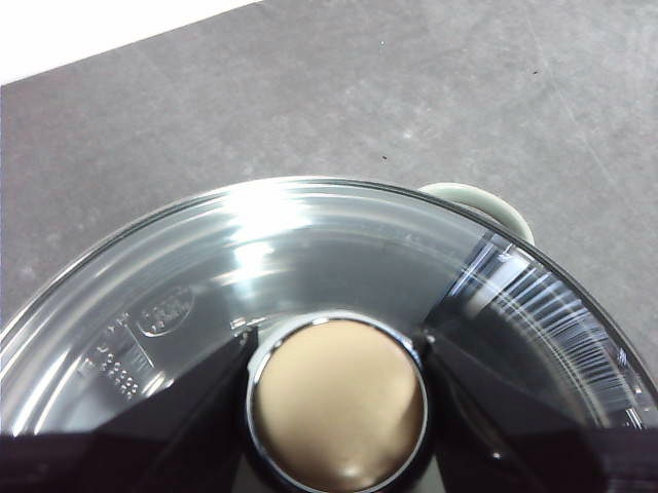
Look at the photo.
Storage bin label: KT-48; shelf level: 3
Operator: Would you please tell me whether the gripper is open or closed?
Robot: Partly open, around the knob
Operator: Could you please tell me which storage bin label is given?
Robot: The storage bin label is KT-48.
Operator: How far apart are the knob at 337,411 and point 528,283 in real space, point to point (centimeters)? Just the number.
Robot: 12.7
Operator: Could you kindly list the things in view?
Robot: A glass lid with a knob, a pale green curved object, a grey surface and dark gripper parts are in view.
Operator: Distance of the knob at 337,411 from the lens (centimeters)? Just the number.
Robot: 9.4
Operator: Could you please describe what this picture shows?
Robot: A round glass lid with a tan-topped knob is seen up close over a grey surface, with a pale green curved object partly visible behind it.
